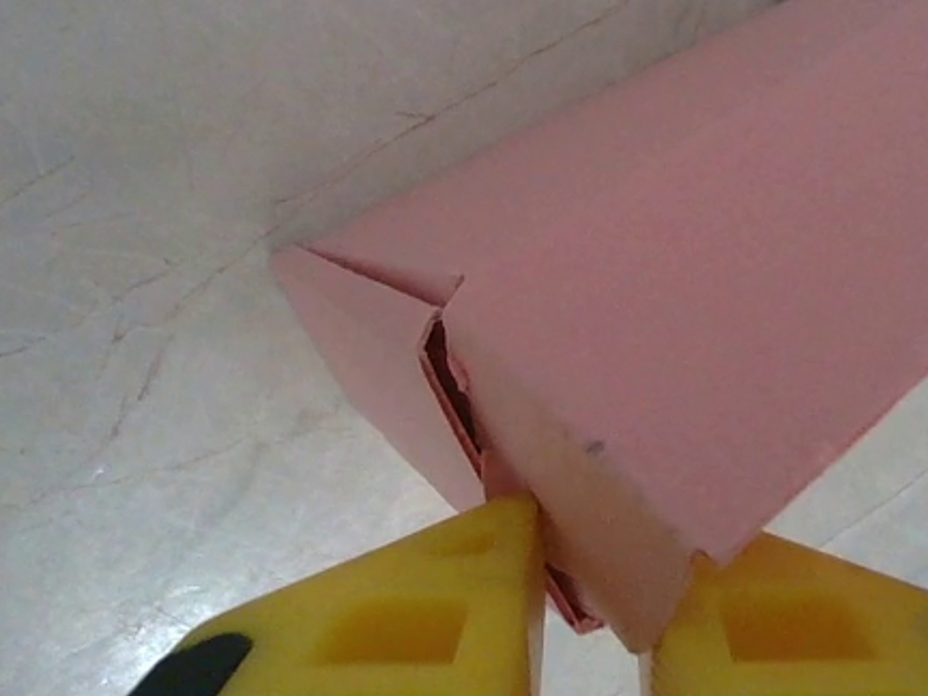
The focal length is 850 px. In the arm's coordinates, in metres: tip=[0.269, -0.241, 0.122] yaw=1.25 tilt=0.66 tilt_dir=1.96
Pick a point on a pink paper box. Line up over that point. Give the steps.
Pink paper box: pixel (643, 314)
Where the gripper would land: (587, 545)
Offset right in the image ≈ 0.000 m
Offset up in the image ≈ 0.028 m
Image right, in the arm's axes = (cos(yaw), sin(yaw)) = (cos(1.25), sin(1.25)) = (0.315, 0.949)
Image up, in the arm's axes = (-sin(yaw), cos(yaw)) = (-0.949, 0.315)
Move = offset right * image right + offset up * image up = 0.000 * (0.315, 0.949) + 0.028 * (-0.949, 0.315) = (-0.027, 0.009) m
New position = tip + move = (0.269, -0.241) + (-0.027, 0.009) = (0.242, -0.232) m
Length of the move = sqrt((-0.027)^2 + 0.009^2) = 0.028 m
Lined up before moving (within 0.02 m)? 0.028 >= 0.02, so no
